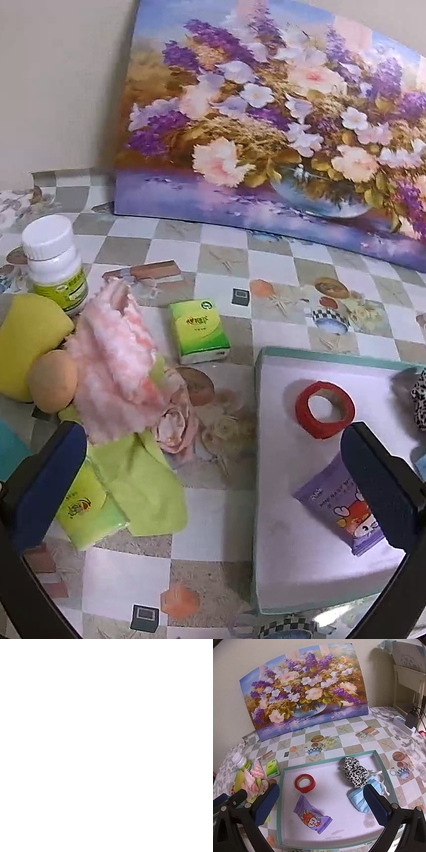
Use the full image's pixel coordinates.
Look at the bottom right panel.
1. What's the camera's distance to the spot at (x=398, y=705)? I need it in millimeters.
467
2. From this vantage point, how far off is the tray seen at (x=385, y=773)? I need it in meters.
0.22
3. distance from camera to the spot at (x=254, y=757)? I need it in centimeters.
43
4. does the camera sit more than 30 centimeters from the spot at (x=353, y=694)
yep
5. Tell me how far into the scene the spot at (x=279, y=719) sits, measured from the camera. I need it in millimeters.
459
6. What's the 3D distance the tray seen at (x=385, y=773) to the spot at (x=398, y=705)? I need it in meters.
0.54
